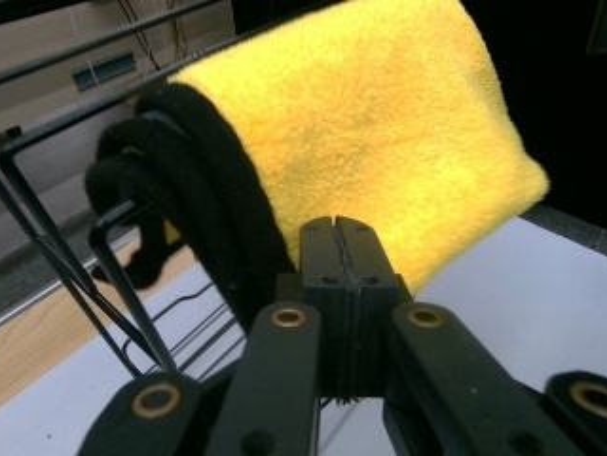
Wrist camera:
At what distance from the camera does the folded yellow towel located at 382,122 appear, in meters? Estimated at 0.139 meters.
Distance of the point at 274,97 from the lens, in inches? About 4.8 inches from the camera.
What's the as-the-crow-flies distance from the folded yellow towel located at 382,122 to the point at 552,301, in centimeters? Just about 34.8 centimeters.
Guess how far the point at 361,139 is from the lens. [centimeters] Roughly 12.6 centimeters from the viewpoint.
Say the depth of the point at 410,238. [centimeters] 12.8 centimeters, roughly.
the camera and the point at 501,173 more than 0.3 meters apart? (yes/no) no
